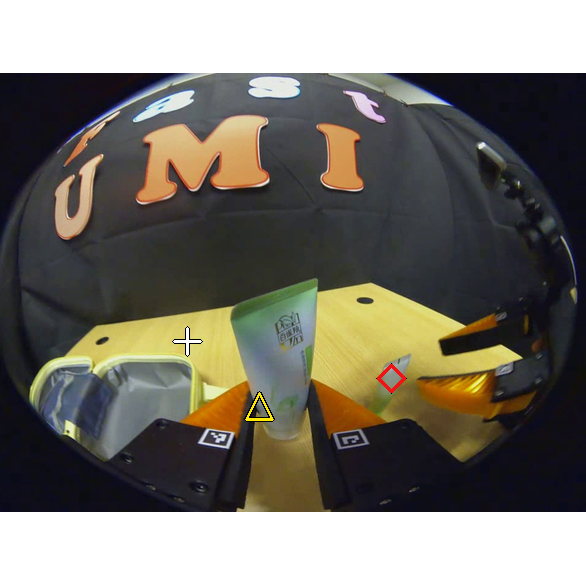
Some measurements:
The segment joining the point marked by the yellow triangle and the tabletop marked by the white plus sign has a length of 16.1 inches.
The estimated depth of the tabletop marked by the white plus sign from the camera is 16.8 inches.
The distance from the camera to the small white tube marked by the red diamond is 6.4 inches.
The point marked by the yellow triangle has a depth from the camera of 4.2 inches.
